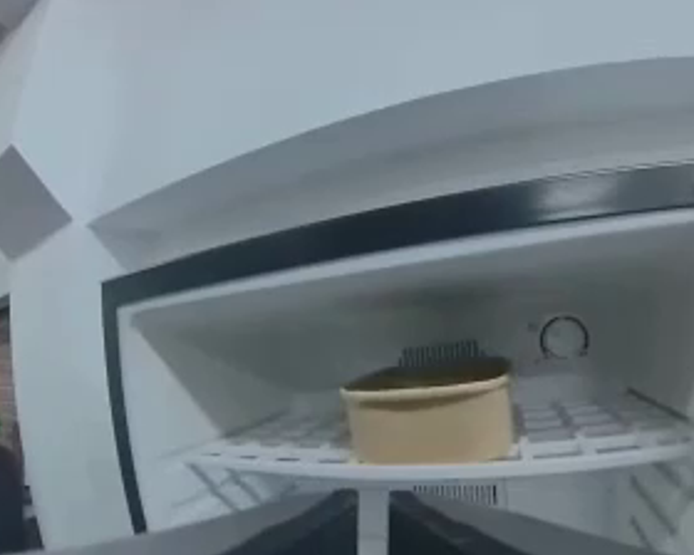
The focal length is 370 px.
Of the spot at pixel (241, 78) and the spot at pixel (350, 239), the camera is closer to the spot at pixel (350, 239).
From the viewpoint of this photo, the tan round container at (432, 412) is 18.5 cm away.
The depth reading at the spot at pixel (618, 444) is 16.5 cm.
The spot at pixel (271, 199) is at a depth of 73.1 cm.
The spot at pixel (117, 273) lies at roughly 79.1 cm from the camera.
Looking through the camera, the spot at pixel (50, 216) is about 72.2 cm away.
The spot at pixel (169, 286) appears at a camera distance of 23.2 cm.
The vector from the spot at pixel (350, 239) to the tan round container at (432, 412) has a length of 10.0 cm.
